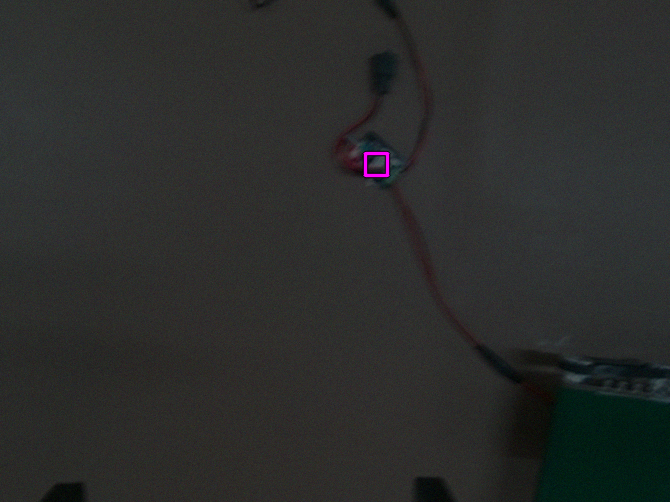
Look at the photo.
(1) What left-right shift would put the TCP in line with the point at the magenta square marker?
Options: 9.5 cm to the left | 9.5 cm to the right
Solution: 9.5 cm to the right
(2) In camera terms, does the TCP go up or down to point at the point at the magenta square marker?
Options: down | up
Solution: up
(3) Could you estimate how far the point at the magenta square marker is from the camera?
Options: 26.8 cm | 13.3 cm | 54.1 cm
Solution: 54.1 cm
